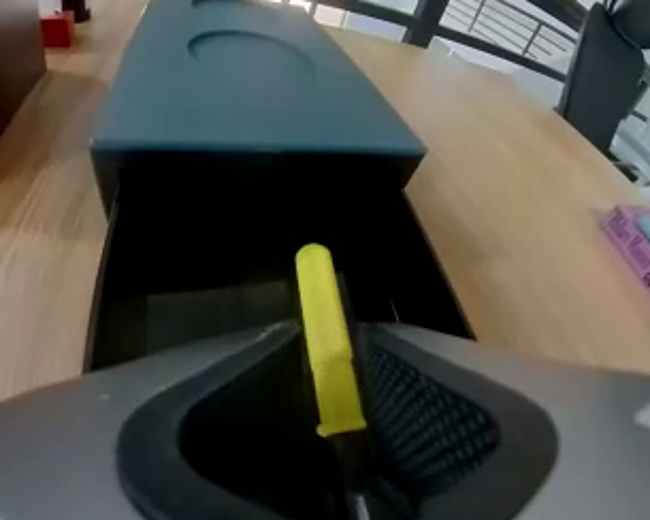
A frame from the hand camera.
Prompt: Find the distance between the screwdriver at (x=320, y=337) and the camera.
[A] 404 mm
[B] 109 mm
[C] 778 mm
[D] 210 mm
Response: [B]

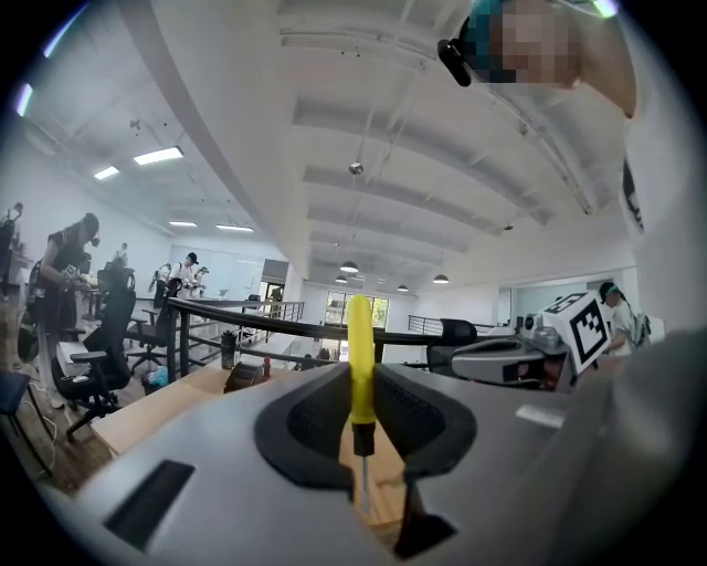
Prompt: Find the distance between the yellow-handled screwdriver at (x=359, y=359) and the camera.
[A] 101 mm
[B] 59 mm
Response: [A]

